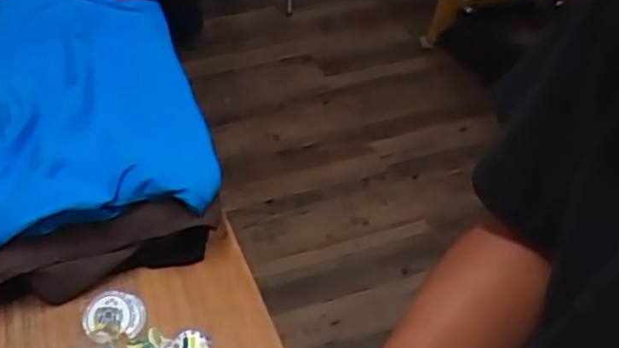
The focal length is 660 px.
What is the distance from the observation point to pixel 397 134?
2238 mm

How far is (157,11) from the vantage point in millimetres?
1128

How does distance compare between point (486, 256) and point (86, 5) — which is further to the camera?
point (86, 5)

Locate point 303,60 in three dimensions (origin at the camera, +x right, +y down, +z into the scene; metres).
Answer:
(-0.025, -0.420, 2.464)

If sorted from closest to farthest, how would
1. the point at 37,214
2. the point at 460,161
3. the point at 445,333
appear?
the point at 445,333 → the point at 37,214 → the point at 460,161

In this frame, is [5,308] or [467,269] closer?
[467,269]

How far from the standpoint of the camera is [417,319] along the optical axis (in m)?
0.452

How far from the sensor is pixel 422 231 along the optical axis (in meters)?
1.960

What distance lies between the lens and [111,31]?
106.3 centimetres

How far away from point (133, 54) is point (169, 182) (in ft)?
1.138

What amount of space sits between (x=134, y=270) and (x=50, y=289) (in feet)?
0.339

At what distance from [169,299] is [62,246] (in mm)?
150

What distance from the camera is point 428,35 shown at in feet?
8.441

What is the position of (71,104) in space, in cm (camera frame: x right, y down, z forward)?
(-34.3, -9.9, 91.4)

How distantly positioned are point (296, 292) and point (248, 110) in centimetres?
69.9

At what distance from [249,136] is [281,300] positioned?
59.2 cm

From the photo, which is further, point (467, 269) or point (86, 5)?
point (86, 5)

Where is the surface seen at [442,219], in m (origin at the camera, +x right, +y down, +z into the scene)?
(0.364, 0.124, 1.998)

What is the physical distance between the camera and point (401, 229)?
6.421ft

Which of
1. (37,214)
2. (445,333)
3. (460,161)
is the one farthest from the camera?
(460,161)

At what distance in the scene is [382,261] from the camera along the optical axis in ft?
6.155

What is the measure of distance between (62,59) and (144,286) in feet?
1.299

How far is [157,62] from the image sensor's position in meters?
1.056
